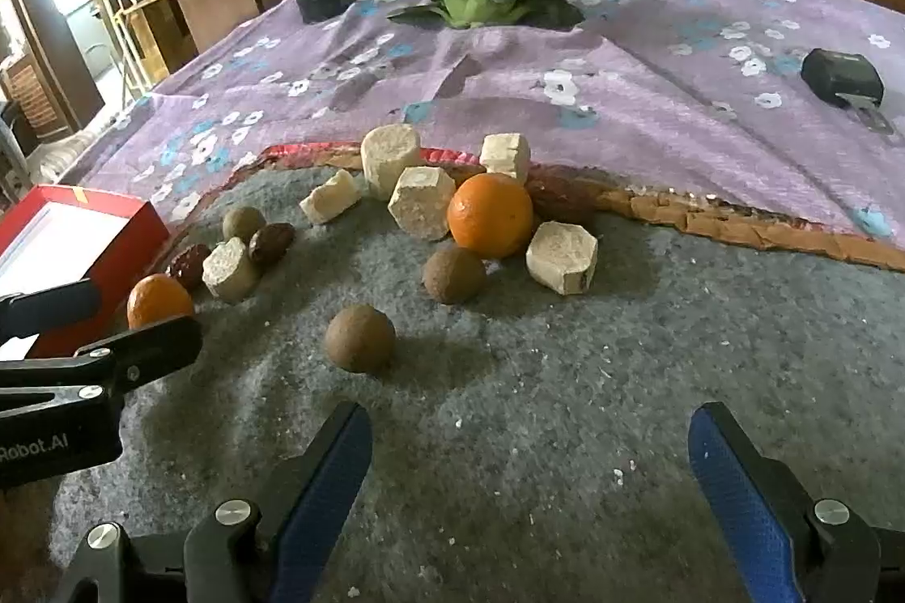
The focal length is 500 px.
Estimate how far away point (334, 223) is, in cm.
21.5
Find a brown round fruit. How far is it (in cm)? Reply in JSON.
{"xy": [359, 338], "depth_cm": 15.8}
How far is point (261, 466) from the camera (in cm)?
14.8
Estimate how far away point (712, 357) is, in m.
0.163
